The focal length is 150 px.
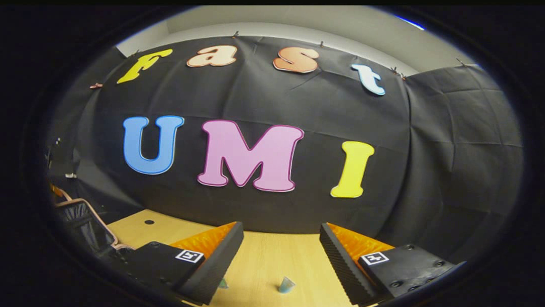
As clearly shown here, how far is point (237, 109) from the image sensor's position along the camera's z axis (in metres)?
0.537

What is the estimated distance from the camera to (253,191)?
22.42 inches

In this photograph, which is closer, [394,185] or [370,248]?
[370,248]

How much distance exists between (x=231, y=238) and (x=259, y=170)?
1.509ft

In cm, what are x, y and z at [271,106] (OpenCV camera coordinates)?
(-0.4, -20.0, 54.6)

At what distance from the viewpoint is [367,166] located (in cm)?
58.9

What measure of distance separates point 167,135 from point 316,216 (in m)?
0.764

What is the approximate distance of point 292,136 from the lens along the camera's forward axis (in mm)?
557

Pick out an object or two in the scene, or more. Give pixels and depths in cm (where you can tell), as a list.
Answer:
- light wooden table (271, 261): 42.7 cm
- tube (286, 283): 22.0 cm
- pale ceiling (311, 20)

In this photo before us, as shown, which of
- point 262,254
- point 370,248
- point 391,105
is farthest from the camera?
point 391,105

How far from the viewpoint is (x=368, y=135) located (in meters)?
0.578

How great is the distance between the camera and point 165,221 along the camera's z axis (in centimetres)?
58.1

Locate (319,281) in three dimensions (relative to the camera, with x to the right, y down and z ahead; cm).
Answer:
(14.9, 46.9, 29.9)

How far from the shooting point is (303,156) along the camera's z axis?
56.7 centimetres

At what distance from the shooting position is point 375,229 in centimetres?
63.3

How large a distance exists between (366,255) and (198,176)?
0.607 m

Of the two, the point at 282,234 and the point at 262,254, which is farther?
the point at 282,234

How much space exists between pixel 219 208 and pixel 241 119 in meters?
0.415
